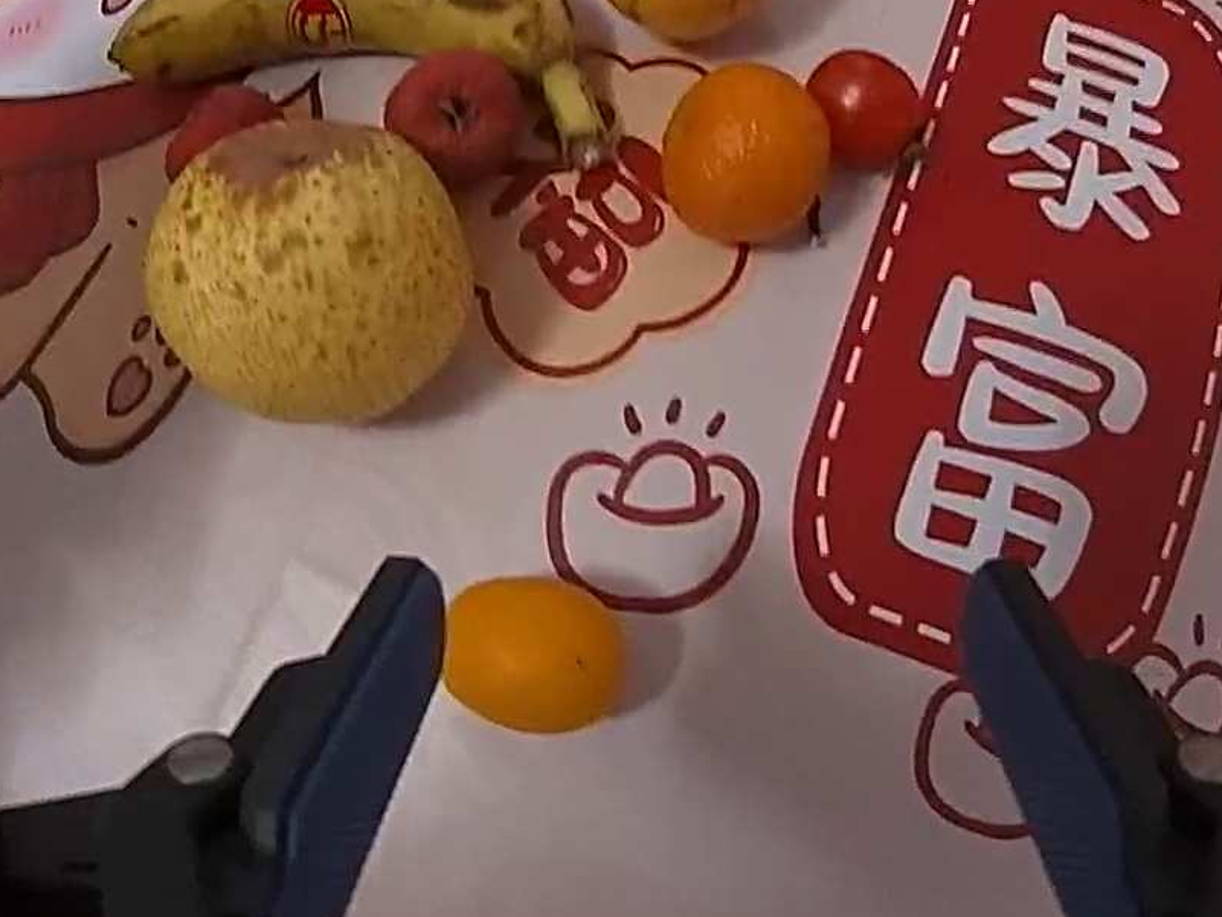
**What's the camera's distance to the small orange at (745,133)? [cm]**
19.4

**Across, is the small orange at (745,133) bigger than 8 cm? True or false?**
False.

